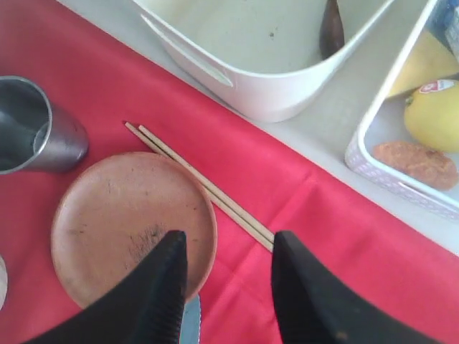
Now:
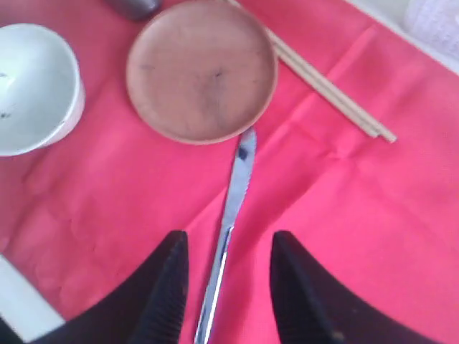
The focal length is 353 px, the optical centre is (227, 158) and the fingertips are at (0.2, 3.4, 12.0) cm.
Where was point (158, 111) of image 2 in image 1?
[90, 285]
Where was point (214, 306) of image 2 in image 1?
out of view
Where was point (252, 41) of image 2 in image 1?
[187, 196]
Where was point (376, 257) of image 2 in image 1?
out of view
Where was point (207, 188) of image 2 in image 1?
out of view
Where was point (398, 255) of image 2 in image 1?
out of view
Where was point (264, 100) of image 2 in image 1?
[207, 264]
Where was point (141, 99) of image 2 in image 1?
[70, 272]
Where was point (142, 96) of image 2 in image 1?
[71, 268]
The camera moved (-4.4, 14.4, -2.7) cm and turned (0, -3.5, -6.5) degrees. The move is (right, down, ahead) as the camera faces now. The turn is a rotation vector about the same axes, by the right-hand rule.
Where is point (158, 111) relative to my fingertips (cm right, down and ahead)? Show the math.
Same point in image 1: (90, 285)
Lens distortion: small
Corrected for the turn = (90, 285) rotated by (0, 3.5, 6.5) degrees = (101, 267)
Shift in y = 267 - 111 = 156 px
Pixels from centre = 267 - 158 = 109 px
Depth = (focal length × move down - pixels from centre × move ahead) / shift = (353 × 14.4 - 109 × (-2.7)) / 156 = (5083.2 - (-294.3)) / 156 = 5377.5 / 156 = 34.5 cm
Right of the camera = (x - centre x) × depth / focal length = (158 - 227) × 34.5 / 353 = -6.7 cm
Down from the camera = (y - centre y) × depth / focal length = (111 - 158) × 34.5 / 353 = -4.6 cm
From the fingertips = (right, down, depth) - fingertips = (-6.7, -4.6, 34.5) - (0.2, 3.4, 12.0) = (-6.9, -8.0, 22.5) cm
Would the fingertips close on that exact spot? no
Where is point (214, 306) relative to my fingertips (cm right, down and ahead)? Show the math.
Same point in image 1: out of view, so can't triangulate
Depth by eye ≈ 30.9 cm
Right of the camera = (x - centre x) × depth / focal length = (214 - 227) × 30.9 / 353 = -1.1 cm
Down from the camera = (y - centre y) × depth / focal length = (306 - 158) × 30.9 / 353 = 13.0 cm
From the fingertips = (right, down, depth) - fingertips = (-1.1, 13.0, 30.9) - (0.2, 3.4, 12.0) = (-1.3, 9.6, 18.9) cm
Would the fingertips close on that exact spot? no
